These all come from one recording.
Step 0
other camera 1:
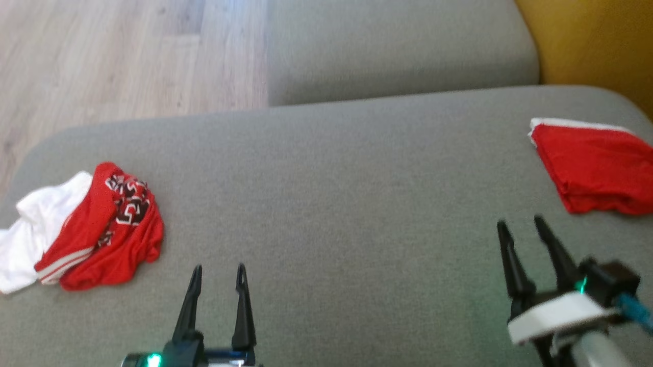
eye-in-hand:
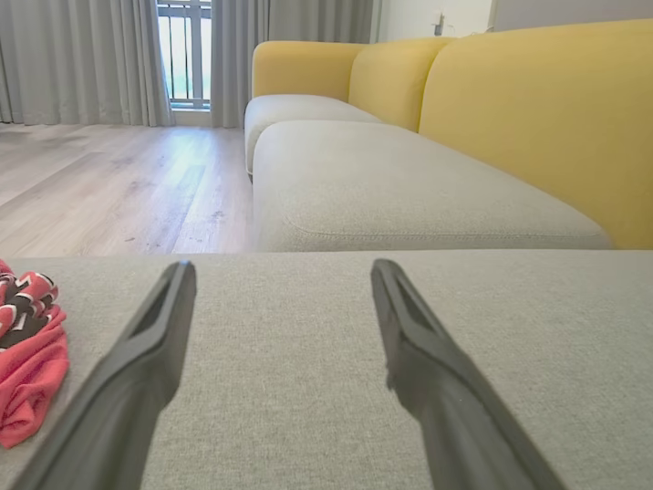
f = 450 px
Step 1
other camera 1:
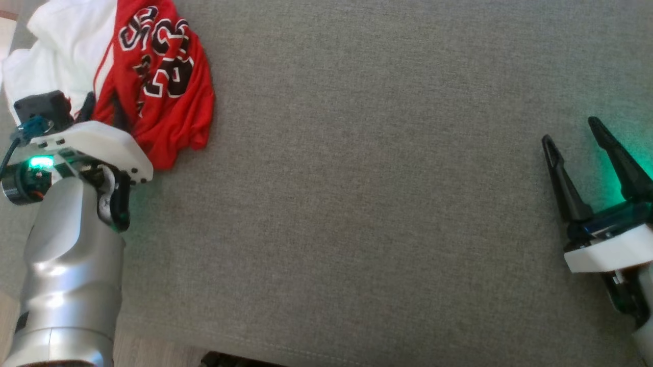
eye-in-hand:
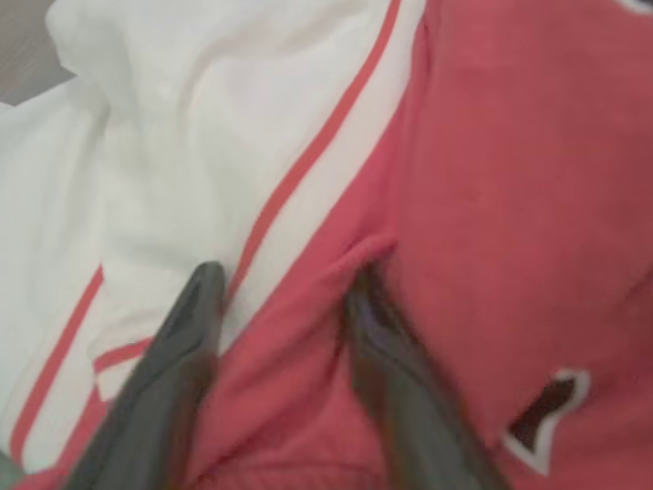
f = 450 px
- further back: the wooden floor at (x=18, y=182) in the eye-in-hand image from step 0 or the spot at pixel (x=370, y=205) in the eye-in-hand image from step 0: the wooden floor at (x=18, y=182) in the eye-in-hand image from step 0
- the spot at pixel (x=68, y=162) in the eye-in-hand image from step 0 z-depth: 7.5 ft
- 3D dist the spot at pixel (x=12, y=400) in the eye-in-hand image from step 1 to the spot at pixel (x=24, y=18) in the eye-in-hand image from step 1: 3.2 ft
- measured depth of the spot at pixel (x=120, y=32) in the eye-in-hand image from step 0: 10.7 ft
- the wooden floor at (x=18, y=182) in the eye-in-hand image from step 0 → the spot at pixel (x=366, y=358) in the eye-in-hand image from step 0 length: 7.1 ft
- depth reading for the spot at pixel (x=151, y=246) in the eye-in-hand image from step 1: 0.4 ft
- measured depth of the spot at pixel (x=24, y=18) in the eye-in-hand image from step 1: 2.5 ft
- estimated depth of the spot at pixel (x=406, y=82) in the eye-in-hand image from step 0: 6.0 ft
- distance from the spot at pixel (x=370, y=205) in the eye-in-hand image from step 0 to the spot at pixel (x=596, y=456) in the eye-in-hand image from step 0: 1.7 ft
